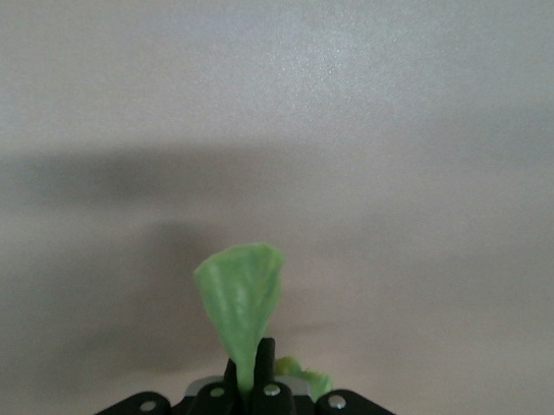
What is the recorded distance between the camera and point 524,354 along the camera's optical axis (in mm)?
234

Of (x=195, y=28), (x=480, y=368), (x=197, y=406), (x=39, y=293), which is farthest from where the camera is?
(x=480, y=368)

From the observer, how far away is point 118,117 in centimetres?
18.6

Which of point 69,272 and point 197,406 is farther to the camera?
point 69,272

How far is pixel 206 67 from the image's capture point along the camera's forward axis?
0.184m

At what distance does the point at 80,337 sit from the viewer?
0.208 metres

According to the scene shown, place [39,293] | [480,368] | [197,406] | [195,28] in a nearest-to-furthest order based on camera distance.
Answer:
[197,406], [195,28], [39,293], [480,368]

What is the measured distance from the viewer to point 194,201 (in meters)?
0.196

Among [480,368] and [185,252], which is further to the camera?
[480,368]

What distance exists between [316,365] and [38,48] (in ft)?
0.696

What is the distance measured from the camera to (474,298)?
0.223 metres

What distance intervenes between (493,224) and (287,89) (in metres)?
0.134

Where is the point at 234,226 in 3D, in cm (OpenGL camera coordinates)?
(-2.1, -1.0, -20.1)

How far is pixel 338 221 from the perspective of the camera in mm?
206

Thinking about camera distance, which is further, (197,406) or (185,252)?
(185,252)

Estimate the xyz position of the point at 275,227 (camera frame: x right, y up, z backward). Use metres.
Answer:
(-0.001, -0.010, -0.203)

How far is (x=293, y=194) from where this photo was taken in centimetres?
20.1

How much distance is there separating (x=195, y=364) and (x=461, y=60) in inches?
8.31

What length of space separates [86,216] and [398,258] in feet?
0.535

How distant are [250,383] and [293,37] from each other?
0.150 meters

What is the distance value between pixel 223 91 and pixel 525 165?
0.163m

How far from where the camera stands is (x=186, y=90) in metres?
0.185

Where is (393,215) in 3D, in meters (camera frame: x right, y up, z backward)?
(0.062, -0.004, -0.208)
